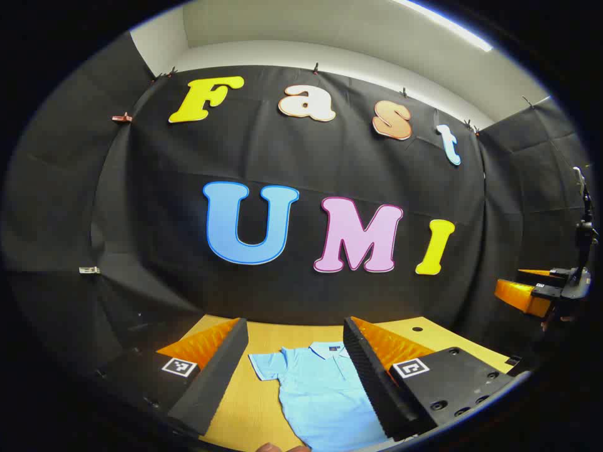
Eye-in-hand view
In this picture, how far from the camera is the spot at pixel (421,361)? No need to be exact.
59 millimetres.
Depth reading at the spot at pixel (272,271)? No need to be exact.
726 millimetres.
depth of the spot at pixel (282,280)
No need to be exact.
737 millimetres.
